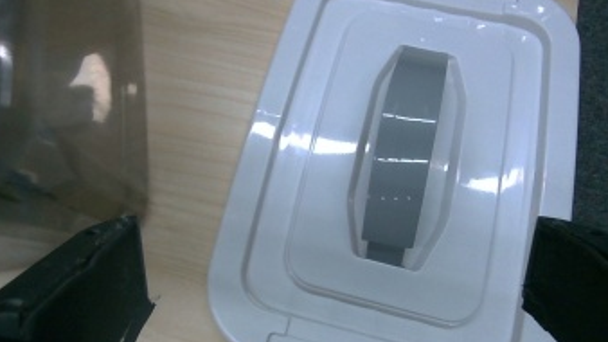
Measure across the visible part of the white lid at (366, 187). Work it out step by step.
Real size ≈ 17.3 cm
Opposite edges: (237, 173), (570, 210)
Apparent size = √((570 − 237)² + (210 − 173)²) = 335 px
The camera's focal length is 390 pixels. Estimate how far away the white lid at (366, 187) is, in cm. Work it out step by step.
Distance from the camera = focal length × real size / apparent size = 390 × 17.3 / 335 = 20.1 cm
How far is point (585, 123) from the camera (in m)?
0.884
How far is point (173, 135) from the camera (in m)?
0.223
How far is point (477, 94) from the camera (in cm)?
22.2
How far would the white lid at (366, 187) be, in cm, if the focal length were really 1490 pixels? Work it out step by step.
Distance from the camera = focal length × real size / apparent size = 1490 × 17.3 / 335 = 76.9 cm
